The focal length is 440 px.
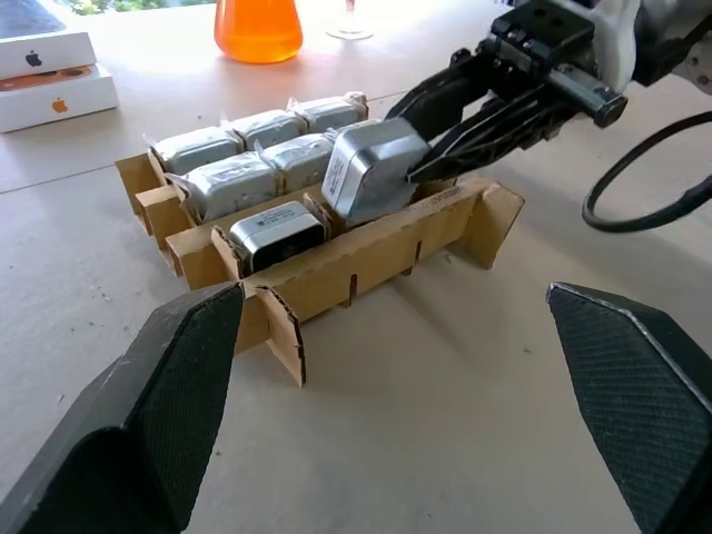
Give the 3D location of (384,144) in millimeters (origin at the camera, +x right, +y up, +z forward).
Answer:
(12, 56, 198)

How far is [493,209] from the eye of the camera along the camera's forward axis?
0.243 meters

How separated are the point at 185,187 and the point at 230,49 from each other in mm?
309

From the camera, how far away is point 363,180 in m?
0.195

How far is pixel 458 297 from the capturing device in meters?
0.236

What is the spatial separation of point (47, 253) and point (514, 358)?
24.3cm

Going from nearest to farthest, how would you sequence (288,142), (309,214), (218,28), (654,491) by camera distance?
(654,491)
(309,214)
(288,142)
(218,28)

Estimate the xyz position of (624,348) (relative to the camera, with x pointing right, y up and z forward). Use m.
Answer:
(0.046, -0.014, 0.074)

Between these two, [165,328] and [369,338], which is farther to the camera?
[369,338]

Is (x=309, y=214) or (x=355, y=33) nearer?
(x=309, y=214)

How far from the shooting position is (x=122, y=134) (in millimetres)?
329

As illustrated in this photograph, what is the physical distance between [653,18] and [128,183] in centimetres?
28.9

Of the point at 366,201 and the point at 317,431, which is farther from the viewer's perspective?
the point at 366,201

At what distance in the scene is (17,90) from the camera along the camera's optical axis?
1.029 feet

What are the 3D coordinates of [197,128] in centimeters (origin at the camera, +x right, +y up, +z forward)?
(-12.6, 11.1, 34.5)

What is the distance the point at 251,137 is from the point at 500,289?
17.2 cm

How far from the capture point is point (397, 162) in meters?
0.198

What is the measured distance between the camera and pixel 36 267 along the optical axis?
0.717ft

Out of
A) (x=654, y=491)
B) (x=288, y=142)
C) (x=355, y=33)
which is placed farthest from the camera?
(x=355, y=33)

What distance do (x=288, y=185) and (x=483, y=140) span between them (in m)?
0.104

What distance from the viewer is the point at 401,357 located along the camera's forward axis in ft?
0.661

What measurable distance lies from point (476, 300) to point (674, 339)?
0.547 feet

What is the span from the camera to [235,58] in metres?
0.459
